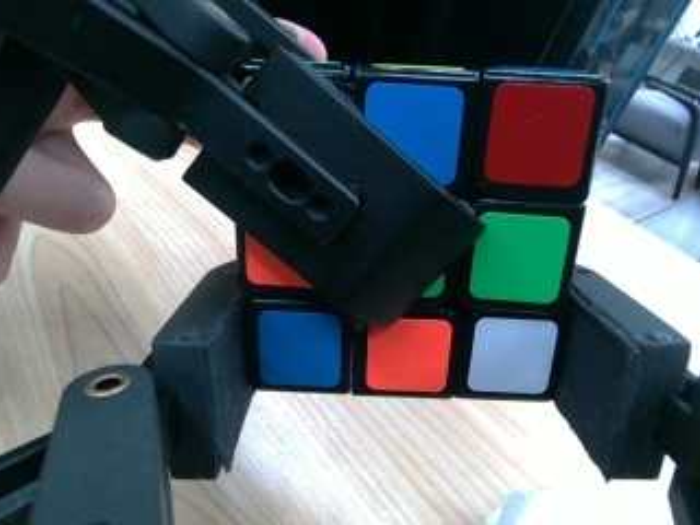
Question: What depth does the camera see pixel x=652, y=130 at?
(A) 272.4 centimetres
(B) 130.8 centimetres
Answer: (A) 272.4 centimetres

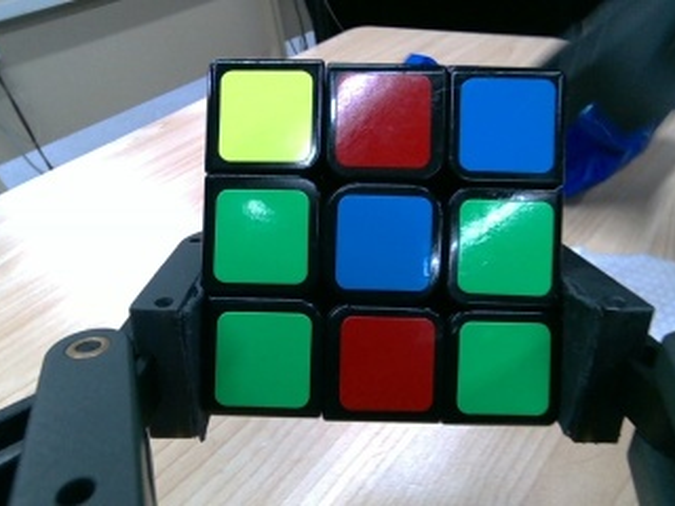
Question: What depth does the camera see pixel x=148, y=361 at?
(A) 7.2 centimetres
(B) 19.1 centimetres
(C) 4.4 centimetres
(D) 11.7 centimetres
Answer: (A) 7.2 centimetres

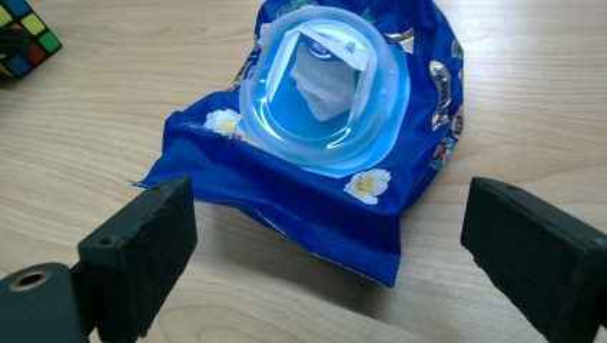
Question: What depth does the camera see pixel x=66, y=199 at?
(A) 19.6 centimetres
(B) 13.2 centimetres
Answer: (A) 19.6 centimetres

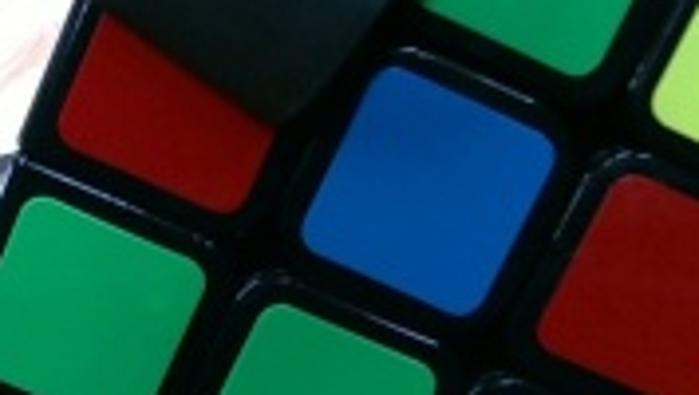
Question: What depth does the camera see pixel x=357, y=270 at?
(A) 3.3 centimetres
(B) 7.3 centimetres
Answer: (B) 7.3 centimetres

